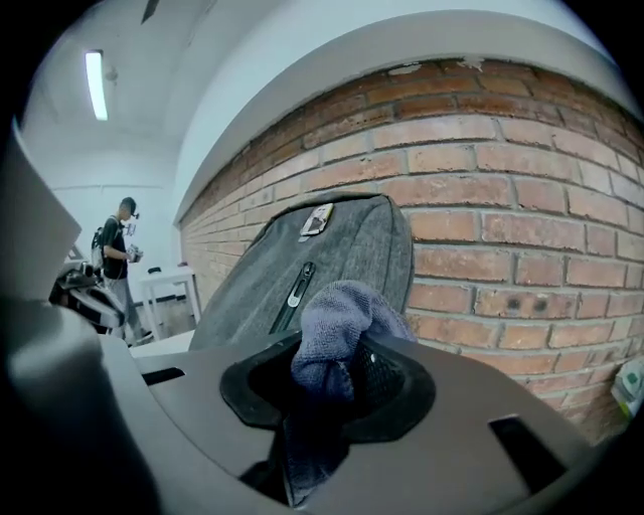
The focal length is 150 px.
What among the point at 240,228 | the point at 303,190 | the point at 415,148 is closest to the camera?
the point at 415,148

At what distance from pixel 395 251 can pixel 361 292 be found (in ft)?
0.233

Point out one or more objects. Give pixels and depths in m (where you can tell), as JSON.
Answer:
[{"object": "person", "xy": [117, 251]}, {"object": "vertical zip", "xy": [297, 286], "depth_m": 0.141}, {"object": "bunched blue-violet terry cloth", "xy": [337, 333], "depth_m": 0.081}]

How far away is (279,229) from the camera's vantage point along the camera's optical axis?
11.08 inches

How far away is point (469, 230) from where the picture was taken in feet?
0.603

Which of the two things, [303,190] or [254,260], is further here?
[303,190]

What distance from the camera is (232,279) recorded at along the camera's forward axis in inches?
8.85

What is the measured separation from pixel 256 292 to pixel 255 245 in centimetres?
13.5

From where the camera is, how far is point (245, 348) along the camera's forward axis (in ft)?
0.227

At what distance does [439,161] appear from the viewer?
19.5 centimetres

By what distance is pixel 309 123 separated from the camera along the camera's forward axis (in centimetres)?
33.1

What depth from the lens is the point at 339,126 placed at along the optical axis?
11.28 inches

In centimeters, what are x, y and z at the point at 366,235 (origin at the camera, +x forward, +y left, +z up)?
(15.3, -3.9, 2.1)

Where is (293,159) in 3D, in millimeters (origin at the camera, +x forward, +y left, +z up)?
(372, 96, 265)

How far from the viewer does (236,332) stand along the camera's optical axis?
0.131m

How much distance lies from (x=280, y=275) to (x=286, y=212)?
17.6 cm

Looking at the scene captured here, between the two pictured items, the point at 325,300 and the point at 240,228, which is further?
the point at 240,228

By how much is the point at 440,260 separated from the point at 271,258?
0.267m
